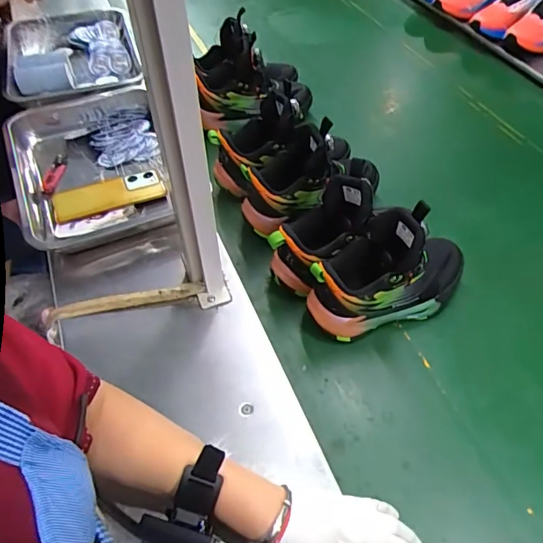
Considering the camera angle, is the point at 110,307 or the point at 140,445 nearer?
the point at 140,445

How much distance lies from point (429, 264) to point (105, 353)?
0.427 meters

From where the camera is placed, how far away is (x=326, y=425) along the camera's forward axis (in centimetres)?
54.3

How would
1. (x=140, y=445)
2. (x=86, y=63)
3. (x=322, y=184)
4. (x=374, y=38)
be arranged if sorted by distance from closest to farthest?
(x=140, y=445), (x=322, y=184), (x=86, y=63), (x=374, y=38)

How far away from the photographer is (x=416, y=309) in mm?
614

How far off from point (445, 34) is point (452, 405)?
0.995 metres

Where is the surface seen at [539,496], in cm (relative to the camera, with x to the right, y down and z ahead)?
(28.6, 24.0, 49.7)

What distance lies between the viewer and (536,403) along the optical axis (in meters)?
0.555

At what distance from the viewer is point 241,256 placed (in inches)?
27.40

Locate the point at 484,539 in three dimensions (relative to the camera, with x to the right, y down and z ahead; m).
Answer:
(0.215, 0.271, 0.474)

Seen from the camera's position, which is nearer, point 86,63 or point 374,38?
point 86,63

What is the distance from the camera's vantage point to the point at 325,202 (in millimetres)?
617

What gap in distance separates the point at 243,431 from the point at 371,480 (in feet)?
0.484

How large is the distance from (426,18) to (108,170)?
929 millimetres

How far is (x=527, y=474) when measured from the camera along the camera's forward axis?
0.511 metres

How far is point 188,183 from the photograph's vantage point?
1.684 ft

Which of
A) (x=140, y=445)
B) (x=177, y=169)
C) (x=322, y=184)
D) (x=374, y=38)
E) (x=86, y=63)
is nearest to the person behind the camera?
(x=140, y=445)

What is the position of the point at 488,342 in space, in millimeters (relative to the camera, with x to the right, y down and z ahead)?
(289, 94, 616)

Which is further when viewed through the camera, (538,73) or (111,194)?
(538,73)

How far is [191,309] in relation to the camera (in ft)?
2.014

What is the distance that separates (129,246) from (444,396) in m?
0.479

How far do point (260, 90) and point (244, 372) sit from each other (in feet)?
1.727

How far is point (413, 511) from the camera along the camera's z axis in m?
0.489
